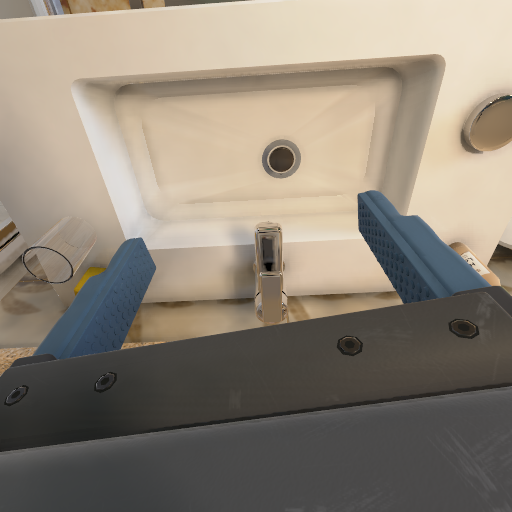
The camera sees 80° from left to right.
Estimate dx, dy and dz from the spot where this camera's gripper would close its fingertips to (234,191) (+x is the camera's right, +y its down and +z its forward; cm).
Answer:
(-3.6, -10.4, 39.4)

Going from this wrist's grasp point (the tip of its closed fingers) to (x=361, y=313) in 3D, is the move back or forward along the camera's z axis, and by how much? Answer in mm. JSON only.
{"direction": "back", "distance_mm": 88}

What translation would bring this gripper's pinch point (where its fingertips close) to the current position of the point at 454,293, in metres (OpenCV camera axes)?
(0.054, 0.021, -0.074)

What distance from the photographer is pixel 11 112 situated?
38.6cm

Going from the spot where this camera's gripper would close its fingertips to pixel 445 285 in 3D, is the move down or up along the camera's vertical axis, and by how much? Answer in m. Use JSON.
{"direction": "down", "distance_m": 0.019}

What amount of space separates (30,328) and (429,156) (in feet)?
2.358

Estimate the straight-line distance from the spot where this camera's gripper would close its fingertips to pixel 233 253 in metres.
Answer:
0.369

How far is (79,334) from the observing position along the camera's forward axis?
0.099 m

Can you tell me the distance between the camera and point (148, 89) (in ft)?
1.440

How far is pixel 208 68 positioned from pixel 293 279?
0.351m

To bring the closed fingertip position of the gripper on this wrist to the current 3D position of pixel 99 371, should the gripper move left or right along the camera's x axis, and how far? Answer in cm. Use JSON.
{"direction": "left", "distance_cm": 3.1}

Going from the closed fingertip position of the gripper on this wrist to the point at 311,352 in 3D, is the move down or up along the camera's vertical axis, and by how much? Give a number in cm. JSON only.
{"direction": "down", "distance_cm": 3.0}

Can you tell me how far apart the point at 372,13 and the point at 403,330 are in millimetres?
400

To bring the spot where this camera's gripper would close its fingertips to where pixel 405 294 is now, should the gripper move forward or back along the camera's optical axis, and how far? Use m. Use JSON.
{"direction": "back", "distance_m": 0.051}

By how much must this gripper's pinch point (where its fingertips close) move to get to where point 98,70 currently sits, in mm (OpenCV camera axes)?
(-183, -208, 208)

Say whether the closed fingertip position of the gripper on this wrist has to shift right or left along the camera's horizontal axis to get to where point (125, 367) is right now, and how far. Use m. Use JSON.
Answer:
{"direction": "left", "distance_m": 0.025}

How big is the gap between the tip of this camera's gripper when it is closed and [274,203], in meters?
0.412

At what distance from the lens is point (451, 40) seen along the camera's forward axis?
345 mm

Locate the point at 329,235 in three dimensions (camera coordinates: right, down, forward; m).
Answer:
(0.123, -0.034, 0.508)

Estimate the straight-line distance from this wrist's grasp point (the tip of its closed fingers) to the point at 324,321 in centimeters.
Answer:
9.3
